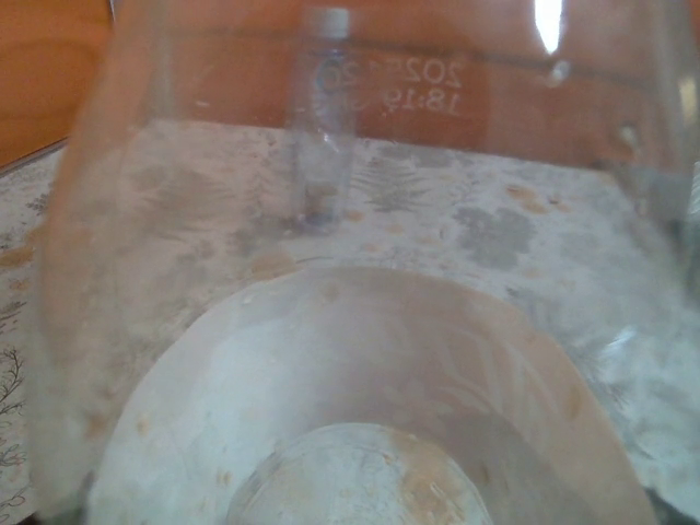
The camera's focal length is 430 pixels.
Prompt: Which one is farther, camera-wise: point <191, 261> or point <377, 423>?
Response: point <191, 261>

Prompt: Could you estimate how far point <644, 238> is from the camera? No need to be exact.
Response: 0.44 metres

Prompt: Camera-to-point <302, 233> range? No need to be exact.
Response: 0.39 metres

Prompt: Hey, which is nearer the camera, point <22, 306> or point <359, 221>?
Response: point <22, 306>

